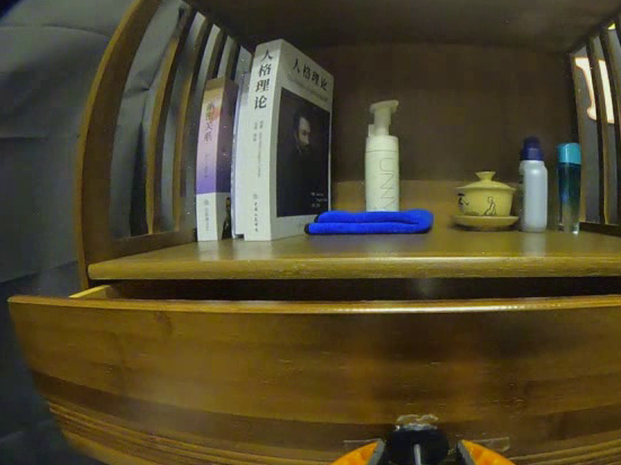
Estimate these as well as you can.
depth at the folded blue cloth at x=369, y=222: 42 cm
the saucer at x=486, y=224 distance from lens: 41 cm
sensor-to-white pump bottle at x=381, y=155 distance: 45 cm
the countertop stand books at x=269, y=144 depth: 38 cm
dist the countertop stand books at x=269, y=144 to the white pump bottle at x=381, y=155: 15 cm
